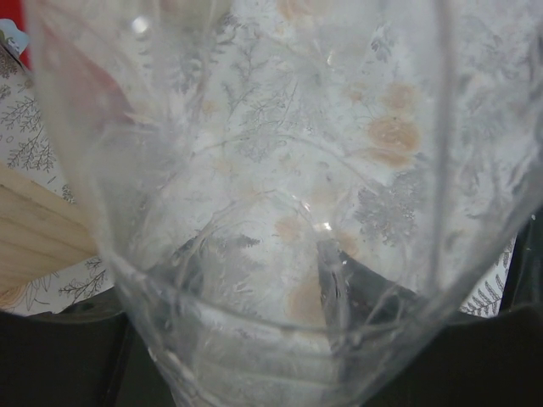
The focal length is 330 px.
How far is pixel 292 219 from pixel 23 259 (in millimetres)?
184

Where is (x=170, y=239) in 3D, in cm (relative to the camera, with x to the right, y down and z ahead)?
(-6.9, 2.4, 24.2)

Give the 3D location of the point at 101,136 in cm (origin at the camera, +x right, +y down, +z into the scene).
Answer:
(-13.3, -5.7, 26.9)

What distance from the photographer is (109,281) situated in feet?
0.804

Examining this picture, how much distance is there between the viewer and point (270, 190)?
260 mm

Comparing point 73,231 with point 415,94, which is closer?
point 73,231

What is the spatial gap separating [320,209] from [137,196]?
14.0 centimetres

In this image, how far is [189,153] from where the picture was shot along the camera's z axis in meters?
0.271

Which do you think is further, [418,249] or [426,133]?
[426,133]

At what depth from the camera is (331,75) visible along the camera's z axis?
0.300 meters

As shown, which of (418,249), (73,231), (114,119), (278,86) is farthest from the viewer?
(278,86)

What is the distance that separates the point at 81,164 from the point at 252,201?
142mm

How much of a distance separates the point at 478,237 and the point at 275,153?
6.55 inches

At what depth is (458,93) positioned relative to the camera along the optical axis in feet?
0.940

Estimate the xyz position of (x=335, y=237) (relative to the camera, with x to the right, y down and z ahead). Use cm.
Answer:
(5.2, 2.3, 24.6)

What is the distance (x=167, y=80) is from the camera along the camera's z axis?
295 mm

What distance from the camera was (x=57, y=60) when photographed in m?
0.285

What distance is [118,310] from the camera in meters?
0.072

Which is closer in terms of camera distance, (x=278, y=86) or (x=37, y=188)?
(x=37, y=188)

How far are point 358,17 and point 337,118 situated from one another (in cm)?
12.0

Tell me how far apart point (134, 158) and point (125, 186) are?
0.078ft

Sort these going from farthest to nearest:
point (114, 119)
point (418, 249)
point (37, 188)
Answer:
point (114, 119)
point (418, 249)
point (37, 188)

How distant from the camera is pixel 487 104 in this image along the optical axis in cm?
28.1
